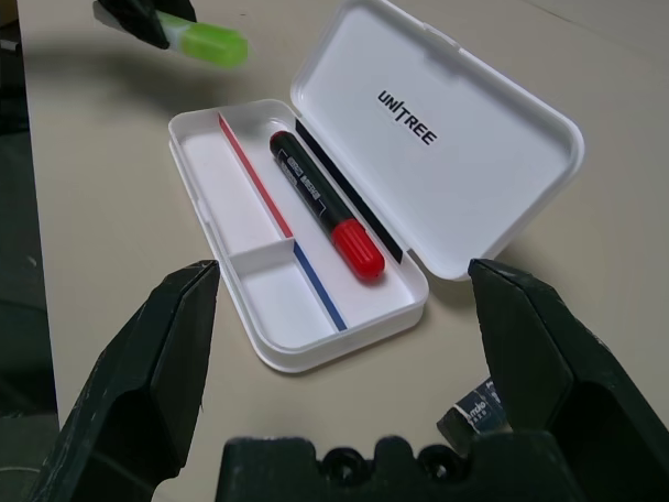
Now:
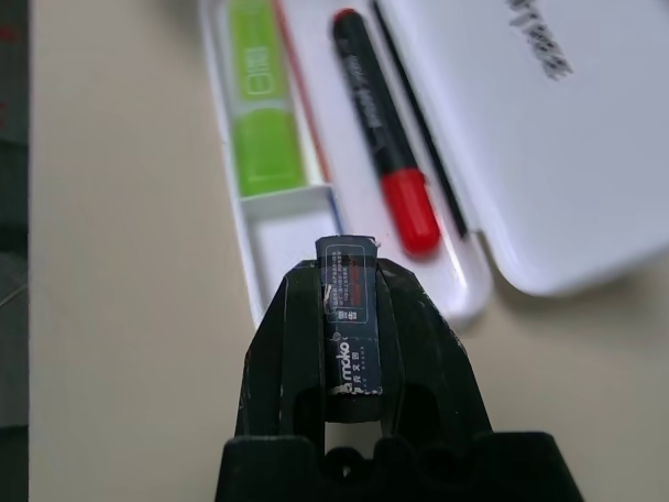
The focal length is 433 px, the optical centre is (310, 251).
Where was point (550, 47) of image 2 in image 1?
[421, 127]
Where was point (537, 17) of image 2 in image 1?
[408, 112]
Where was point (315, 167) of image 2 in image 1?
[279, 231]
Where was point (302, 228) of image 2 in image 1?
[278, 275]
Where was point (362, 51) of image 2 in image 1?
[296, 153]
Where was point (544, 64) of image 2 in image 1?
[419, 136]
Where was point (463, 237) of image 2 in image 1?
[399, 258]
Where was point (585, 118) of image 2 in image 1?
[453, 160]
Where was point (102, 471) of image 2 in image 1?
hidden
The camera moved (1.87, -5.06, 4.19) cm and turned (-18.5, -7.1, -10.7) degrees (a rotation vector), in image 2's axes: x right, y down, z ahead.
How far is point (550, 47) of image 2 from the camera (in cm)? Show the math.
Same point in image 1: (421, 127)
Lens distortion: small
Without the rotation = (421, 127) rotated by (18.5, 7.1, 10.7) degrees = (545, -21)
Shift in y = -21 − 47 = -68 px
Pixels from centre = -21 − 251 = -272 px
Depth = (focal length × move down − pixels from centre × move ahead) ÷ shift = (433 × (-5.06) − (-272) × 4.19) ÷ (-68) = (-2190.98 − (-1139.68)) ÷ (-68) = -1051.3 ÷ (-68) = 15.5 cm
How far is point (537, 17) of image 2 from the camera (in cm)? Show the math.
Same point in image 1: (408, 112)
Lens distortion: small
Without the rotation = (408, 112) rotated by (18.5, 7.1, 10.7) degrees = (535, -44)
Shift in y = -44 − 17 = -61 px
Pixels from centre = -44 − 251 = -295 px
Depth = (focal length × move down − pixels from centre × move ahead) ÷ shift = (433 × (-5.06) − (-295) × 4.19) ÷ (-61) = (-2190.98 − (-1236.05)) ÷ (-61) = -954.93 ÷ (-61) = 15.7 cm
